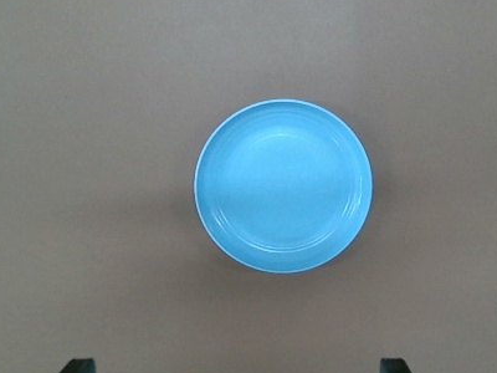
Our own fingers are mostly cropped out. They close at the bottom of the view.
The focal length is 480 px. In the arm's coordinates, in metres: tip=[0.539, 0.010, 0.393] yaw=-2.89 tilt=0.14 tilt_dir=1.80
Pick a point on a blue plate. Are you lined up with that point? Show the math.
Blue plate: pixel (283, 169)
Spot straight below the gripper: (261, 163)
Error right in the image ≈ 0.026 m
Error up in the image ≈ -0.008 m
Image right, in the arm's axes = (cos(yaw), sin(yaw)) = (cos(-2.89), sin(-2.89)) = (-0.969, -0.249)
Image up, in the arm's axes = (-sin(yaw), cos(yaw)) = (0.249, -0.969)
Move = error right × image right + error up × image up = 0.026 × (-0.969, -0.249) + (-0.008) × (0.249, -0.969) = (-0.027, 0.001) m
Target = tip + move = (0.539, 0.010) + (-0.027, 0.001) = (0.512, 0.011) m
Distance to move = √((-0.027)² + 0.001²) = 0.027 m
Lined up (within 0.02 m)? 0.027 ≥ 0.02, so no
